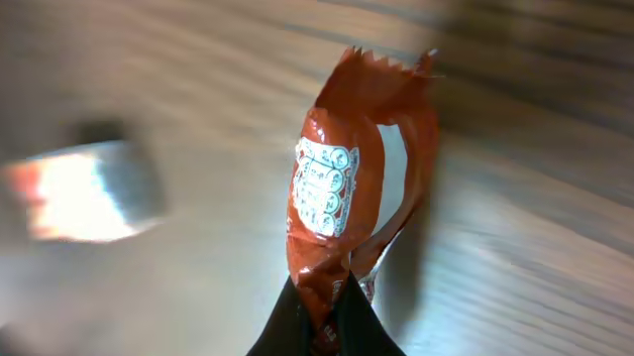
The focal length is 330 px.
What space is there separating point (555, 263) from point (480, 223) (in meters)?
0.027

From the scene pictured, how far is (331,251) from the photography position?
2.83 inches

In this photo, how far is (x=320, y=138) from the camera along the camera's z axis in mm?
67

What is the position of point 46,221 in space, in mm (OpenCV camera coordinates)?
(-170, 27, 203)

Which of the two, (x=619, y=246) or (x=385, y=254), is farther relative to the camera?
(x=385, y=254)

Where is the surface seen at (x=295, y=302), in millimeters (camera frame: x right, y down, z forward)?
(-5, 28, 73)

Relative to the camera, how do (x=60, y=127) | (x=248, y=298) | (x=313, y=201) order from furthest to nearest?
(x=60, y=127), (x=248, y=298), (x=313, y=201)

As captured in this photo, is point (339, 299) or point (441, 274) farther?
point (441, 274)

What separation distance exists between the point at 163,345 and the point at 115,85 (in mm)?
195

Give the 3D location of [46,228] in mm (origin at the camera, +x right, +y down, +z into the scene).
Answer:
(-173, 32, 206)

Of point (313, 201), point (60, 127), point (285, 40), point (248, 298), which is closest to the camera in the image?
point (313, 201)

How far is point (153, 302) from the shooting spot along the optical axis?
0.774ft

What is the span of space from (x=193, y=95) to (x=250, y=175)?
4.8 cm

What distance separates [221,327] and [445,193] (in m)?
0.167

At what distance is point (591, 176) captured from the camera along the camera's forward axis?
9.8cm

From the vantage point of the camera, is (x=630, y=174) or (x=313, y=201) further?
(x=630, y=174)

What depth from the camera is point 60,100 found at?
0.682 ft

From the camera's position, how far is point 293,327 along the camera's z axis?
0.209 ft

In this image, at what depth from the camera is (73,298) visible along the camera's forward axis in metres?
0.299

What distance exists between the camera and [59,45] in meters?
0.190

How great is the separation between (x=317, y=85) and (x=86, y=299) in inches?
11.73

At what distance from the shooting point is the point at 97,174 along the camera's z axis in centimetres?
17.0
